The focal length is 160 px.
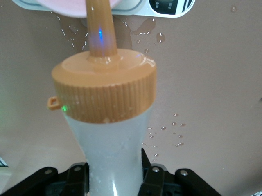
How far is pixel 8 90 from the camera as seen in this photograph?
30.7 centimetres

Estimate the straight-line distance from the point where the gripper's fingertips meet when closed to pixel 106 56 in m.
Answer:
0.129

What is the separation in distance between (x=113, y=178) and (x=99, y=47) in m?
0.159

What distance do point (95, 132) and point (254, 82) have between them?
28.6 cm

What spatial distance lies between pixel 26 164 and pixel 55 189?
54.4cm

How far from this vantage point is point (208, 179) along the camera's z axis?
55.0cm

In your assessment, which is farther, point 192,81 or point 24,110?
point 24,110

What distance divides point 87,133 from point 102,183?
0.041 m

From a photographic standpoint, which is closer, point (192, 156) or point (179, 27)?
point (179, 27)

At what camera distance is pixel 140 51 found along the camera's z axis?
0.241 m

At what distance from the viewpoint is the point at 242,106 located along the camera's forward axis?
309 millimetres

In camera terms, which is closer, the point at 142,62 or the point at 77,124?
the point at 77,124

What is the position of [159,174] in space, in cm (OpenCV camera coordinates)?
(1.9, 5.3, 11.0)

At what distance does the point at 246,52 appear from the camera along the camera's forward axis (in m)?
0.235

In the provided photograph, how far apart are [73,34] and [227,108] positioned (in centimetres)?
30.8

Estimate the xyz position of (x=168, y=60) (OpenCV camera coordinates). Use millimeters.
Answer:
(58, -60, 250)

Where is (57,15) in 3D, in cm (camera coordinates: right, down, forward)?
(-10.1, -11.2, 21.1)

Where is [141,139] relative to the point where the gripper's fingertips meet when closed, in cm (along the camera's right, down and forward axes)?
(2.9, 1.7, 13.5)

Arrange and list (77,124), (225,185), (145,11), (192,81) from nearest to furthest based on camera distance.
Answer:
(77,124) → (145,11) → (192,81) → (225,185)

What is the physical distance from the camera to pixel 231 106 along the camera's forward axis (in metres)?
0.310

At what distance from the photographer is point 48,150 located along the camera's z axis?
1.502ft

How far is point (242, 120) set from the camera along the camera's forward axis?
33.5 centimetres

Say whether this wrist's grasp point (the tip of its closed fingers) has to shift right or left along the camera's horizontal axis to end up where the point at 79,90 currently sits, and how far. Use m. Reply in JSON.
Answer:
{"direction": "left", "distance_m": 0.026}

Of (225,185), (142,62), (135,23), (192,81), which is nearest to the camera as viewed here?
(135,23)

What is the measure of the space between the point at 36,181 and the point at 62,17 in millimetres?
201

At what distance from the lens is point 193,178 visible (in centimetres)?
10.2

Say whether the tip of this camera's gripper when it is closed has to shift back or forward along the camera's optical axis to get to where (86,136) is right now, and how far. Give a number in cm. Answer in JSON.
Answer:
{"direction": "back", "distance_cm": 4.4}
